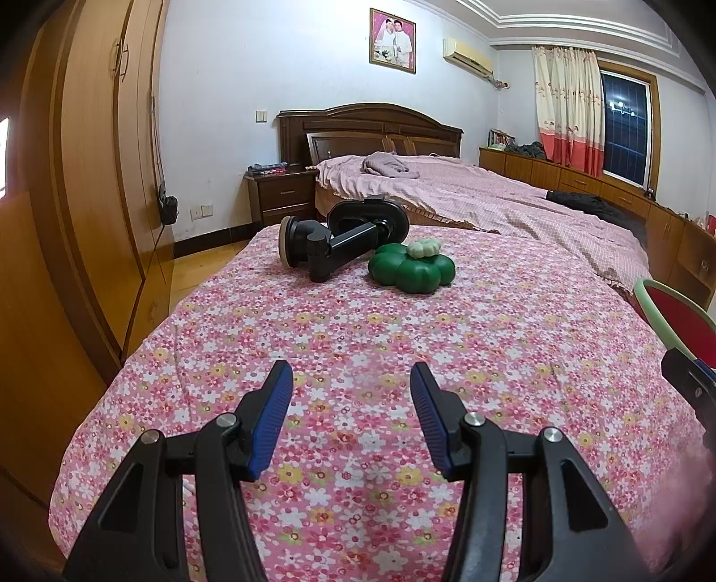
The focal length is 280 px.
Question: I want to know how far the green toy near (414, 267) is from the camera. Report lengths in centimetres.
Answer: The green toy near (414, 267) sits about 27.1 cm away.

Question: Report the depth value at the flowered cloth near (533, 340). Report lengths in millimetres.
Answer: I'd estimate 201 mm.

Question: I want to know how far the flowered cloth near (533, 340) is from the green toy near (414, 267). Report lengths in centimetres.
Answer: Just about 13.6 cm.

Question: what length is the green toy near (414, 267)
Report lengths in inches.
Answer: around 3.7 in

